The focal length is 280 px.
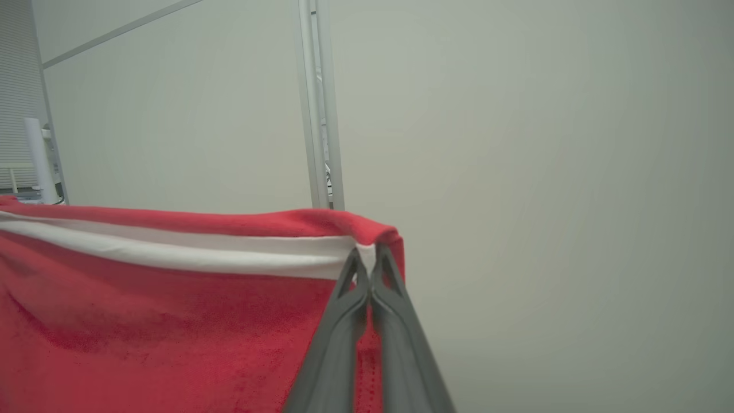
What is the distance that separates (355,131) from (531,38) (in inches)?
12.24

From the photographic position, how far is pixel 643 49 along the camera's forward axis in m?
0.371

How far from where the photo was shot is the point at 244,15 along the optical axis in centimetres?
55.0

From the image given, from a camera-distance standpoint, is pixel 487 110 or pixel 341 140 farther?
pixel 341 140

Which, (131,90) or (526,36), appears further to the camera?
(131,90)

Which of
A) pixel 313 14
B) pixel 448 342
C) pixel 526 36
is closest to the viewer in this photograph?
pixel 526 36

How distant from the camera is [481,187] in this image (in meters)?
0.492

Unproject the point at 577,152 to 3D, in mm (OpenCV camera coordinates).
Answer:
(331, -120, 435)

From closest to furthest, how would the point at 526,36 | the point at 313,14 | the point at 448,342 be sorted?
the point at 526,36
the point at 313,14
the point at 448,342

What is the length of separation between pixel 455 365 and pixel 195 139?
0.775 meters

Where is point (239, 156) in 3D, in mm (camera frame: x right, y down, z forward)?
(-279, -161, 627)

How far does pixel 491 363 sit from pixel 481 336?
0.061m

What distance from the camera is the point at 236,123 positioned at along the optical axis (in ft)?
2.007

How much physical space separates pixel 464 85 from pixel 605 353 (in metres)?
0.535

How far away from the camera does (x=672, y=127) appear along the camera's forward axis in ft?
1.263

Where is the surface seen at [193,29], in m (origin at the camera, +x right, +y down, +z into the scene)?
(-0.367, -0.426, 0.590)

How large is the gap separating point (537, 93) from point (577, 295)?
0.353 m

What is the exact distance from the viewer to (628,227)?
0.447 meters

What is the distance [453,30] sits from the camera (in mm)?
443

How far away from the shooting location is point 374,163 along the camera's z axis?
21.11 inches

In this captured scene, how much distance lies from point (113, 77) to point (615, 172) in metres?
1.091

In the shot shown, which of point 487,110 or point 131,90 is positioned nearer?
point 487,110

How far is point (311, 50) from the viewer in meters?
0.524
